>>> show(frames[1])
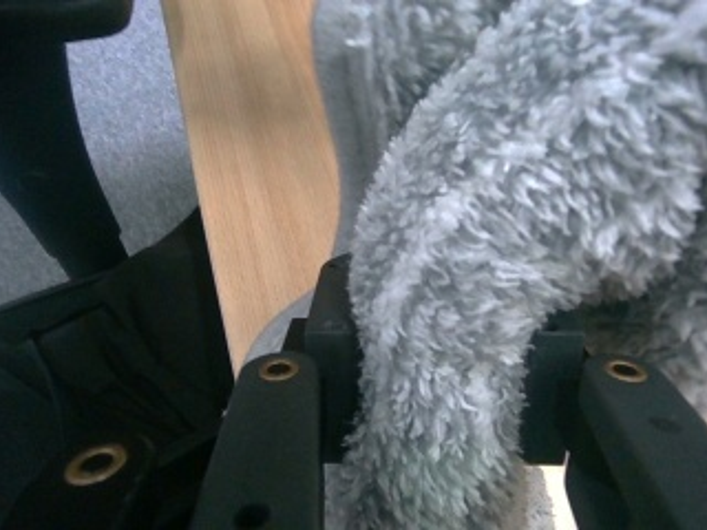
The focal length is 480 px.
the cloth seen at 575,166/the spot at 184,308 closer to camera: the cloth seen at 575,166
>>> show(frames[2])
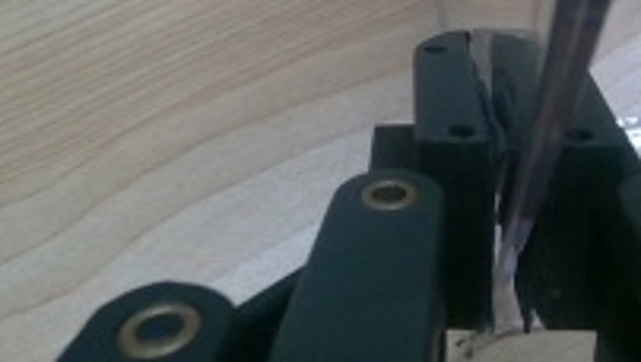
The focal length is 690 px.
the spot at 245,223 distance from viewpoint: 17.0 centimeters
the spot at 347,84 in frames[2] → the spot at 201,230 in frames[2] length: 5.0 centimeters
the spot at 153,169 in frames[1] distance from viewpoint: 104.7 centimeters
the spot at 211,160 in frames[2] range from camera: 17.7 centimeters
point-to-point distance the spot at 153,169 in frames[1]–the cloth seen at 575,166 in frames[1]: 110.2 centimeters
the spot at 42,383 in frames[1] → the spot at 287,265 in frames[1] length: 16.3 centimeters
